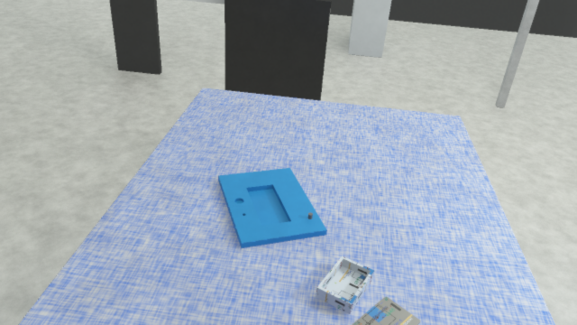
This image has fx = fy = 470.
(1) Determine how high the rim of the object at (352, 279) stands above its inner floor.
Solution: 1.3 cm
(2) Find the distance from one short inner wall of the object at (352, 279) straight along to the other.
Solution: 6.5 cm
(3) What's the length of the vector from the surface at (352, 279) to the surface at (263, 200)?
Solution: 21.7 cm
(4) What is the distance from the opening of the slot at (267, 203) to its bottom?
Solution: 0.9 cm
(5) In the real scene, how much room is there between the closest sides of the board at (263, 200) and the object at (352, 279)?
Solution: 6.6 cm
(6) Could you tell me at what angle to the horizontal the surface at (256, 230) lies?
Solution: 0 degrees
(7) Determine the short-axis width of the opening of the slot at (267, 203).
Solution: 4.7 cm
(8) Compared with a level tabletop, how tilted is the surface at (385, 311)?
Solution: 0 degrees
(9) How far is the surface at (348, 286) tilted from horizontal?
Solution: 0 degrees
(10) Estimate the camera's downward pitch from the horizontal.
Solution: 31 degrees
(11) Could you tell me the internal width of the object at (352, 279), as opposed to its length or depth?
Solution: 4.1 cm
